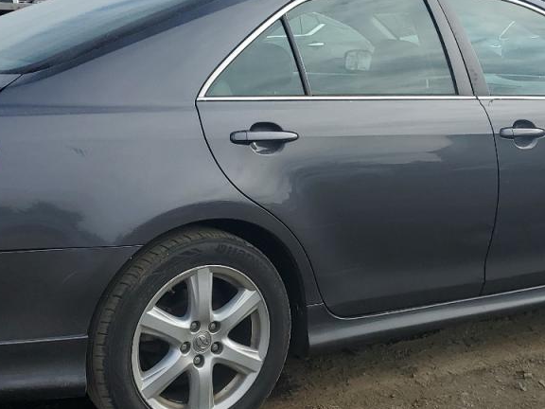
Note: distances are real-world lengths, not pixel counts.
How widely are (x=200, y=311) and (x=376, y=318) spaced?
30.7 inches

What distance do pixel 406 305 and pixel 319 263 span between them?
0.49 meters

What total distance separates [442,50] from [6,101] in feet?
5.77

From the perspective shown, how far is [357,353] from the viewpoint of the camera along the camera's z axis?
397 cm

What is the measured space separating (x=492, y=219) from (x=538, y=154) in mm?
357

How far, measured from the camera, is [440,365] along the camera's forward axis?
3.82 meters

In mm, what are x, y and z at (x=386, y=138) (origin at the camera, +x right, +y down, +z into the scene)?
(414, -238, 3344)

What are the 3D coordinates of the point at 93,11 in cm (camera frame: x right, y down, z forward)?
(-66, -71, 340)

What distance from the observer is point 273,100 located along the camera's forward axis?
3.16m

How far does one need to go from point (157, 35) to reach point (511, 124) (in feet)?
4.92

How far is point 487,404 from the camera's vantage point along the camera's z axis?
11.4ft

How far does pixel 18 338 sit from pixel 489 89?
6.85ft

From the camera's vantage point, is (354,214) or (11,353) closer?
(11,353)

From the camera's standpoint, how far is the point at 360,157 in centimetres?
327

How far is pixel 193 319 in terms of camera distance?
2981 mm

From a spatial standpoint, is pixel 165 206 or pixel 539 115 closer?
pixel 165 206

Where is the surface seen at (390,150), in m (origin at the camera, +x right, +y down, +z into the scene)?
(0.43, -0.20, 3.34)

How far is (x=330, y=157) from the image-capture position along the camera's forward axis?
10.5 feet

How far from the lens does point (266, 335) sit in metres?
3.14

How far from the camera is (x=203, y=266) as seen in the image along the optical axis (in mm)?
2949
